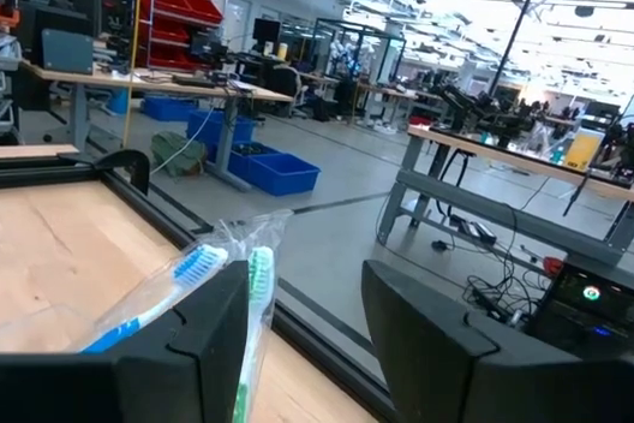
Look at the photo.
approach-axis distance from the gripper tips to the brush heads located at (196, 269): 8 cm
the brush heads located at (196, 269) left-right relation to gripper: Left
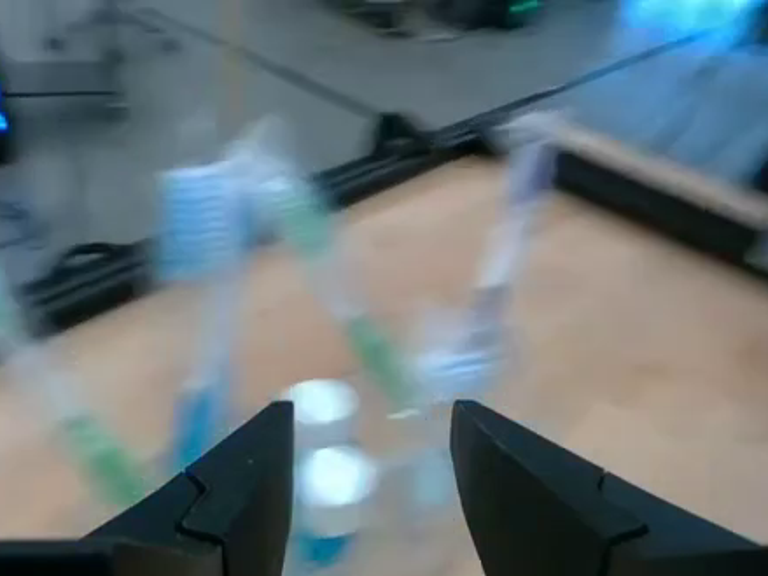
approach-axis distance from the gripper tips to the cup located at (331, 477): 5 cm
